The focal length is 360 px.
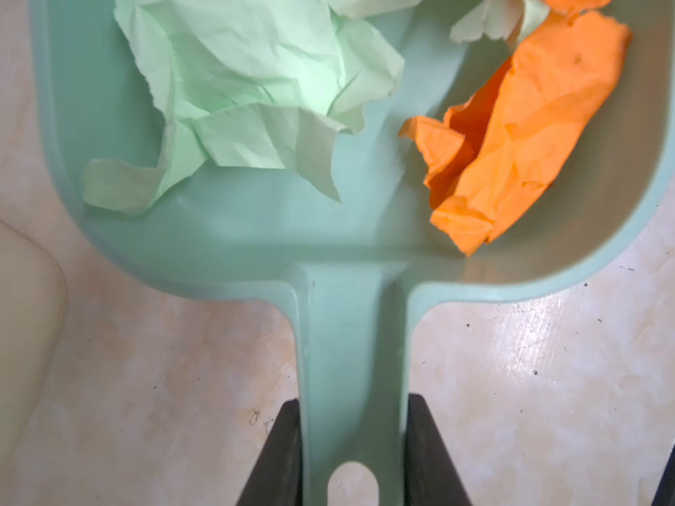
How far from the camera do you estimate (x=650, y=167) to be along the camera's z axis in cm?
6.9

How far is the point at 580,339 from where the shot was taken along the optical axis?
22.2 cm

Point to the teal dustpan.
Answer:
(216, 244)

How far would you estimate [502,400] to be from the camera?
23.1 cm

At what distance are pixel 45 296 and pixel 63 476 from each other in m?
0.127

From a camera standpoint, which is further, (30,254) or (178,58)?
(30,254)

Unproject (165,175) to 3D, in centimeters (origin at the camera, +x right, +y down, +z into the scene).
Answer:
(-4.4, -1.9, 9.2)

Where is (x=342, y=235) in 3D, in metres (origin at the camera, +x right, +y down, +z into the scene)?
(0.002, -0.005, 0.104)

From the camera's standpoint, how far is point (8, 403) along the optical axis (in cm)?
25.1

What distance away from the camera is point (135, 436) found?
272 mm

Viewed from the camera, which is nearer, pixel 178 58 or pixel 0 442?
pixel 178 58

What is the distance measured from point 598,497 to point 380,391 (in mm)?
236

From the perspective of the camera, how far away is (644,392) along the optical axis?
0.219m

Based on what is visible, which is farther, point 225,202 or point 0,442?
point 0,442

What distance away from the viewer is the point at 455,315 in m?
0.232

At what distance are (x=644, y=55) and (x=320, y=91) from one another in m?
0.072

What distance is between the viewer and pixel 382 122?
0.319 feet
